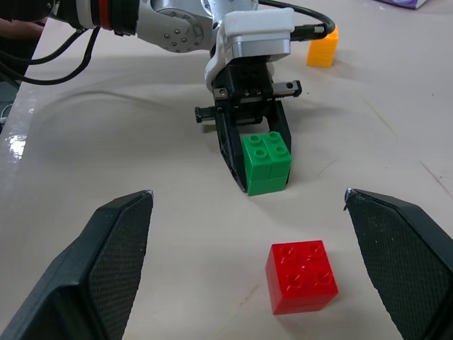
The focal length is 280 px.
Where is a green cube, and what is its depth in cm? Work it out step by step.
Position in the image: (280, 156)
Opposite edges: (274, 132), (282, 177)
Size in pixels = sqrt((282 - 274)^2 + (177 - 132)^2) = 46 px
Actual size: about 3.5 cm
Distance from the camera = focal length * actual size / size in pixels = 280 * 3.5 / 46 = 21.3 cm
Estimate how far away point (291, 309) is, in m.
0.160
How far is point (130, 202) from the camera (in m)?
0.081
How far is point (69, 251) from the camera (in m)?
0.062
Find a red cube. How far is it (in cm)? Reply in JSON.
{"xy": [301, 280], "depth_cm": 14.5}
